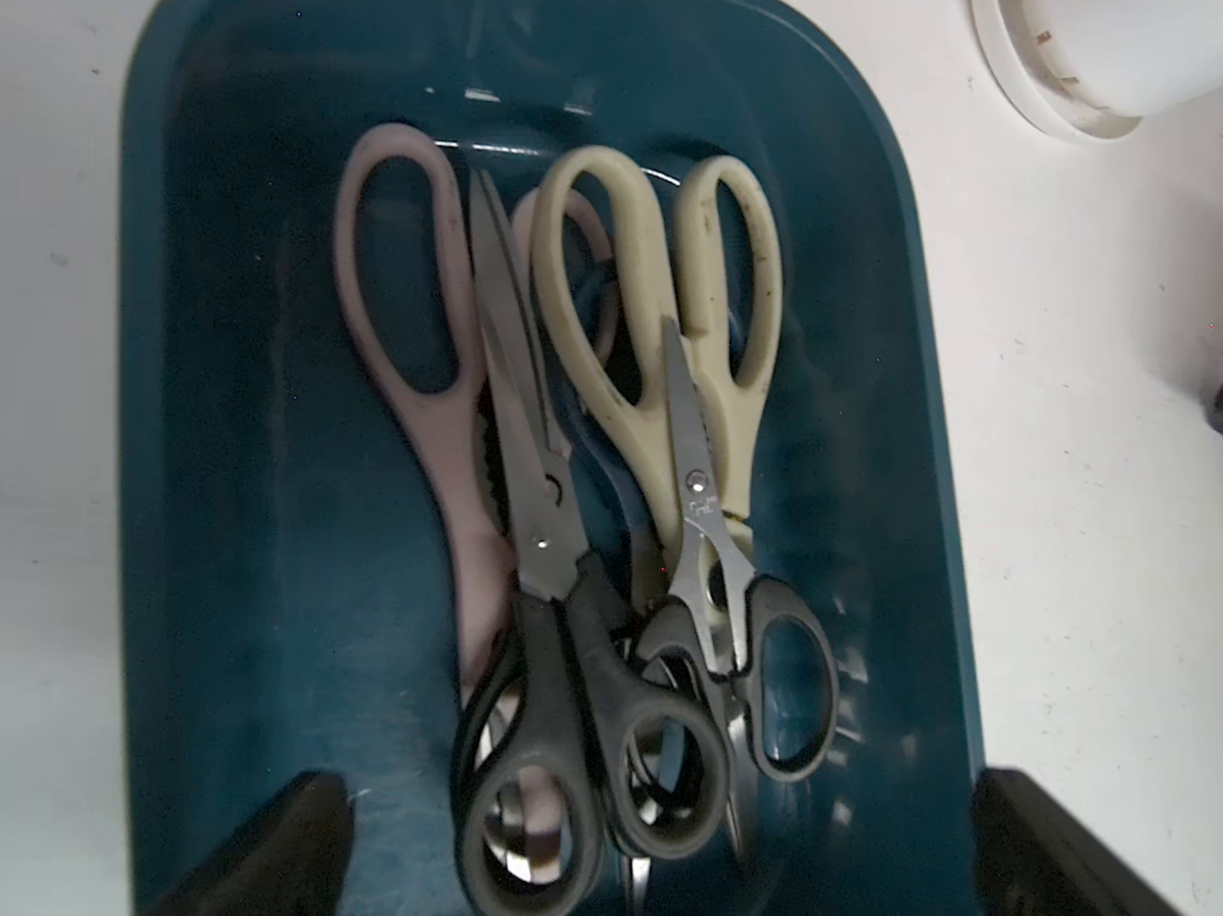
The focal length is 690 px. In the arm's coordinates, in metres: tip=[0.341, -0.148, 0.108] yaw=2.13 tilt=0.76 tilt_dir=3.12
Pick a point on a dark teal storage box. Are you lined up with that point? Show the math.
Dark teal storage box: pixel (364, 10)
Where the gripper would land if lowered vertically: (524, 691)
Error right in the picture ≈ -0.042 m
Error up in the picture ≈ 0.131 m
Picture right, in the arm's axes = (cos(yaw), sin(yaw)) = (cos(2.13), sin(2.13)) = (-0.531, 0.848)
Picture up, in the arm's axes = (-sin(yaw), cos(yaw)) = (-0.848, -0.531)
Move = error right · picture right + error up · picture up = -0.042 · (-0.531, 0.848) + 0.131 · (-0.848, -0.531) = (-0.089, -0.105) m
Target = tip + move = (0.341, -0.148) + (-0.089, -0.105) = (0.252, -0.253) m
Length of the move = √((-0.089)² + (-0.105)²) = 0.138 m
Lined up (within 0.02 m)? 0.138 ≥ 0.02, so no
